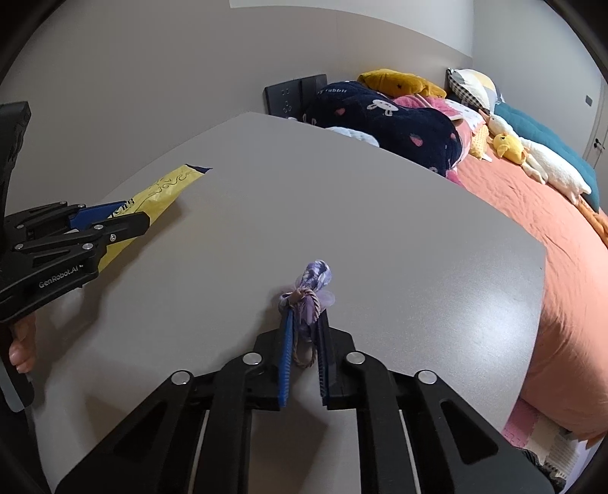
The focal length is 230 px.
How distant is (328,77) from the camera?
0.432m

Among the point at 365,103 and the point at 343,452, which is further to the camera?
the point at 365,103

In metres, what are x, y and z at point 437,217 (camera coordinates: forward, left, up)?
(0.173, -0.112, 0.032)

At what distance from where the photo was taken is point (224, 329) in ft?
0.431

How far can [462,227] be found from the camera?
0.542 ft

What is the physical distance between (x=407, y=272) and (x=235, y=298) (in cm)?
11.5

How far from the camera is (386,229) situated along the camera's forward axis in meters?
0.169

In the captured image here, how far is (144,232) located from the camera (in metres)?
0.145

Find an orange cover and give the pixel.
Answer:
(532, 213)

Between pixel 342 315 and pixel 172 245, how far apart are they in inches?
5.88

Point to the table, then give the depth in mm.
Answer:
(380, 213), 180 mm

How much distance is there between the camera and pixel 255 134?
291mm

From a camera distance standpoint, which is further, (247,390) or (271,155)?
(271,155)

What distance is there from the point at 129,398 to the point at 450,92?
1.894 metres

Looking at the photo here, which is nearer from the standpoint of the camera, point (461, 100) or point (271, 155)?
point (271, 155)

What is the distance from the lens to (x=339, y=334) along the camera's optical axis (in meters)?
0.093

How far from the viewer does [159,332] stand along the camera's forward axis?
0.427ft

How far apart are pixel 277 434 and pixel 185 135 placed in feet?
1.332

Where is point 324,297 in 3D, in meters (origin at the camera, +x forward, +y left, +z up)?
(0.118, -0.010, -0.021)
